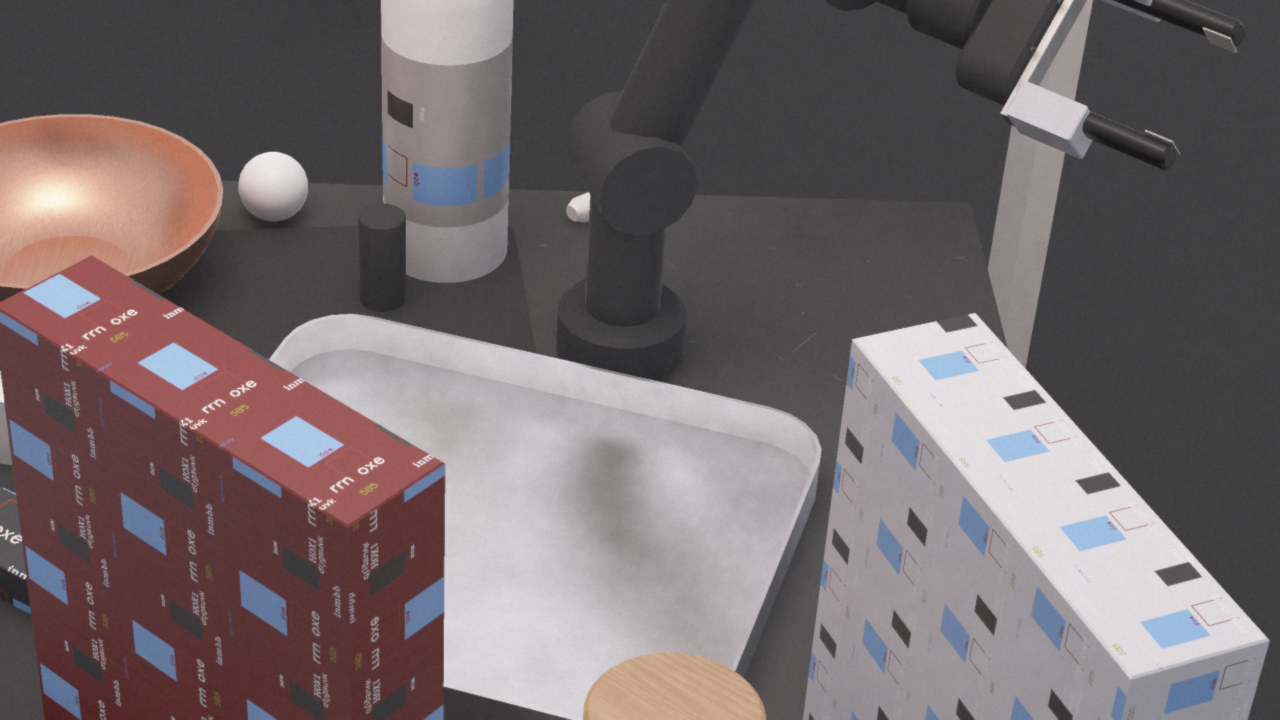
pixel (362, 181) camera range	3.28 m
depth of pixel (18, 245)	1.47 m
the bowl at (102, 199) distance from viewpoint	1.50 m
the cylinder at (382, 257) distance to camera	1.42 m
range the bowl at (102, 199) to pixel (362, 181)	1.78 m
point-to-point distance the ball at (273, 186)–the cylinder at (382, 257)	0.11 m
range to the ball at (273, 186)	1.49 m
